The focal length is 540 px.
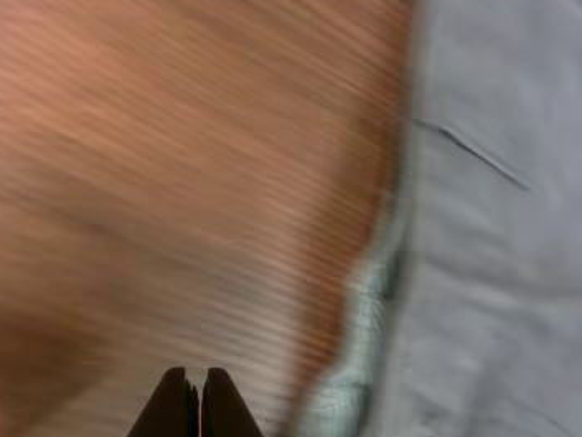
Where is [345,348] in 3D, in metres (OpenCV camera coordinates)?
(0.013, 0.033, 0.142)

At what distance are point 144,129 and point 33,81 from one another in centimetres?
2.4

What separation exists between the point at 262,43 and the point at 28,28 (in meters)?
0.05

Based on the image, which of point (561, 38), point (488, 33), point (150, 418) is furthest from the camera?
point (561, 38)

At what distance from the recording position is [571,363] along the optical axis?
20.6 cm

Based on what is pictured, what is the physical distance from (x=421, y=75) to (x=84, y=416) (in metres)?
0.12

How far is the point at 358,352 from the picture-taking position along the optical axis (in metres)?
0.14

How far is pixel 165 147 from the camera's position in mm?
110

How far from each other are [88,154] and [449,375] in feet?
0.40

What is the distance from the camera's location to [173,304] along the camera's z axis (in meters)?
0.11

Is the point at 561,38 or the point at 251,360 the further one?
the point at 561,38

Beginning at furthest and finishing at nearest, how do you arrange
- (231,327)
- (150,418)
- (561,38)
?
1. (561,38)
2. (231,327)
3. (150,418)

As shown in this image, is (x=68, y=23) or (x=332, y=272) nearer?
(x=68, y=23)

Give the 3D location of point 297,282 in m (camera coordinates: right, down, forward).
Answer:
(0.001, 0.015, 0.132)

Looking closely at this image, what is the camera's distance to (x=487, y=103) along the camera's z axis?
176mm

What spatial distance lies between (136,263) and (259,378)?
0.04m

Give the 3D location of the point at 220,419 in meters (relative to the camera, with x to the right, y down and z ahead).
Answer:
(-0.010, 0.027, 0.072)

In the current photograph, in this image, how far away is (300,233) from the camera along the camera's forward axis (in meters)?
0.13

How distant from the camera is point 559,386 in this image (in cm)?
20.1

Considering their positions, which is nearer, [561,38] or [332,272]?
[332,272]

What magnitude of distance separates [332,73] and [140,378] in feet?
0.28

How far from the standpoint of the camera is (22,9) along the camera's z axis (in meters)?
0.09

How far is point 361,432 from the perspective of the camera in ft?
0.48
